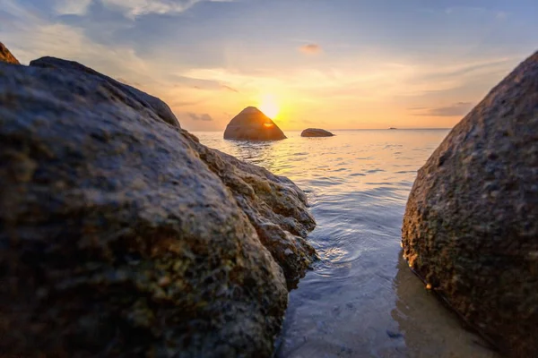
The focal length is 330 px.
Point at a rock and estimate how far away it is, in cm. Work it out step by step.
Location: (123, 88)
Edge pixels: (31, 61), (178, 122)
Apparent size = √((178 - 31)² + (122 - 61)²) = 159 px
Physical size ≈ 124.2 cm
Distance = focal length × physical size / apparent size = 330 × 124.2 / 159 = 257.8 cm
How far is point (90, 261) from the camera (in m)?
2.21
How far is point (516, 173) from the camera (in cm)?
244.1
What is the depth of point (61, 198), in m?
2.19
